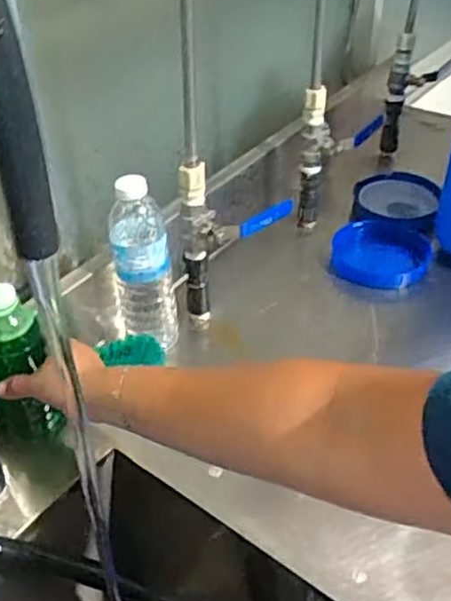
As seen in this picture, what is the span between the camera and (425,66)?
54.76 inches

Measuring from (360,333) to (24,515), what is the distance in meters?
0.523

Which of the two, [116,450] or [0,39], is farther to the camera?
[116,450]

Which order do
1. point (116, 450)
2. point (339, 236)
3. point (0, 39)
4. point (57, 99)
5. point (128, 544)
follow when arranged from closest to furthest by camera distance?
point (0, 39)
point (116, 450)
point (128, 544)
point (339, 236)
point (57, 99)

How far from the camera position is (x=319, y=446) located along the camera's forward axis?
0.423 metres

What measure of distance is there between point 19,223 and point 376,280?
0.648 metres

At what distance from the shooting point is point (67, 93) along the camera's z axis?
1.167 m

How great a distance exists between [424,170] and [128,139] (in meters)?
0.562

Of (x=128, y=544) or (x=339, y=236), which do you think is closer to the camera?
(x=128, y=544)

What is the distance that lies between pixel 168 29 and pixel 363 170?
1.274ft

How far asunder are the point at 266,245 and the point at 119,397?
46.1 centimetres

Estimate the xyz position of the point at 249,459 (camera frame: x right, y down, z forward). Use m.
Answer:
(0.016, 0.107, 0.463)

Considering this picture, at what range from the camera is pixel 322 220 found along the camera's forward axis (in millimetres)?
967

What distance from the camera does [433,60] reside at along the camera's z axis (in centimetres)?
139.0

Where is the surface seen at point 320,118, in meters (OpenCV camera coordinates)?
(0.119, -0.231, 0.860)

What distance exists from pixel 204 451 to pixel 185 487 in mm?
154

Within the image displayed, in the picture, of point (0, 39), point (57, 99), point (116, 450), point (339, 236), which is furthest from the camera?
point (57, 99)

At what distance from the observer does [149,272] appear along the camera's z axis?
702 millimetres

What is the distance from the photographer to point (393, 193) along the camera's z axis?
0.992 meters

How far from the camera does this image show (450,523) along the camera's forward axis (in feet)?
1.194

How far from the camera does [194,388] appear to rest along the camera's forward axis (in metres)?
0.505

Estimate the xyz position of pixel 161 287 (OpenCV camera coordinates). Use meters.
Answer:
(-0.069, -0.015, 0.717)

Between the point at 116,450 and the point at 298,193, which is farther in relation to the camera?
the point at 298,193
